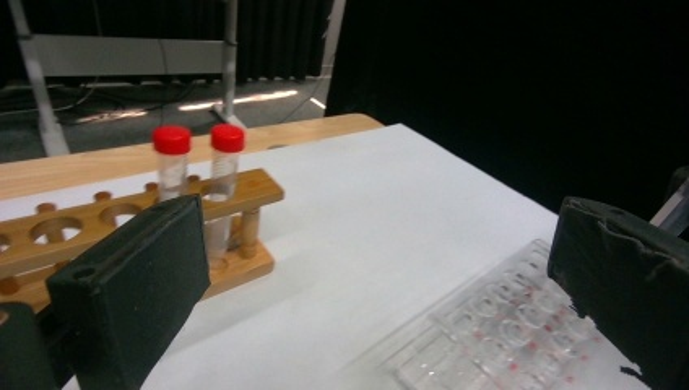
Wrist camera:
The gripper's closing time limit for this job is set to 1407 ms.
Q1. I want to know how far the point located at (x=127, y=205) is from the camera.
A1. 8.5 inches

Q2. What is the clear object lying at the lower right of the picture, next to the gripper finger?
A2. A plastic multi-well plate

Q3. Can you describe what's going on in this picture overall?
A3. A gripper with two dark fingers is held over a table partly covered by a white sheet. On the left is a wooden rack holding capped tubes, and on the right is a clear plastic plate with round wells. Behind the table are a metal-legged frame and dark curtain-like material.

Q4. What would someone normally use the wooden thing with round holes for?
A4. Holding test tubes upright

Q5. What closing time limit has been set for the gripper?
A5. The gripper's closing time limit is 1407 ms.

